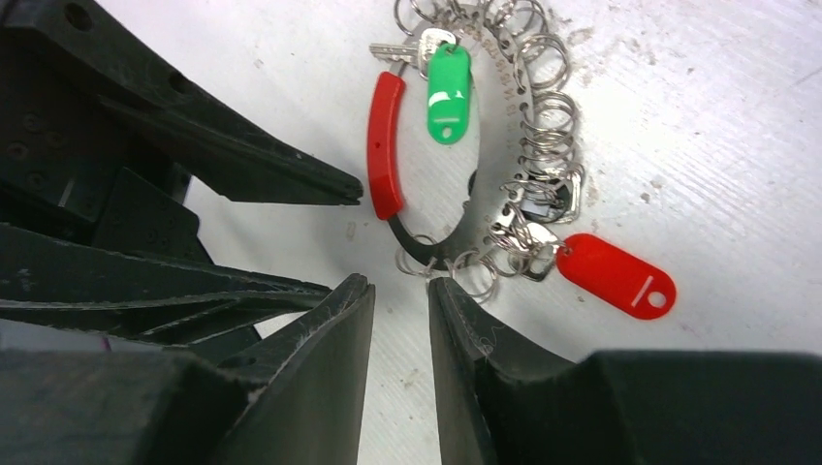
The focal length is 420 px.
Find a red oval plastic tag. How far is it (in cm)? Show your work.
Pixel: (620, 278)
Opposite edges: (604, 299), (628, 253)
Size in pixels = sqrt((628 - 604)^2 + (299 - 253)^2) = 52 px
Actual size: about 2.1 cm
Depth = focal length * actual size / size in pixels = 420 * 2.1 / 52 = 17.0 cm
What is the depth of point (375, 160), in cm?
23.4
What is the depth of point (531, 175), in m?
0.194
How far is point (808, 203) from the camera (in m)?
0.145
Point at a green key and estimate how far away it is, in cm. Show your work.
Pixel: (449, 65)
Opposite edges: (449, 44), (449, 143)
Size in pixels = 143 - 44 = 99 px
Actual size: about 5.0 cm
Depth = focal length * actual size / size in pixels = 420 * 5.0 / 99 = 21.2 cm
